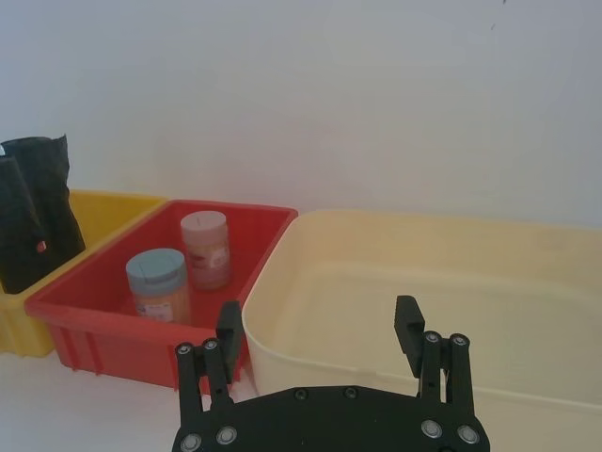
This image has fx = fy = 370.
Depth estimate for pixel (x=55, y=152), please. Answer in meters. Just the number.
0.41
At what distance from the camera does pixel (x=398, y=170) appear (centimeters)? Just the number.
50
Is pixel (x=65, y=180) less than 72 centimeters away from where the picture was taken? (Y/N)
Y
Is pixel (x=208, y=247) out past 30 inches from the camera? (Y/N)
N
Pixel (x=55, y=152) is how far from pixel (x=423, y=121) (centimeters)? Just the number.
43
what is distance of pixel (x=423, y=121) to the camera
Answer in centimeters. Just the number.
47
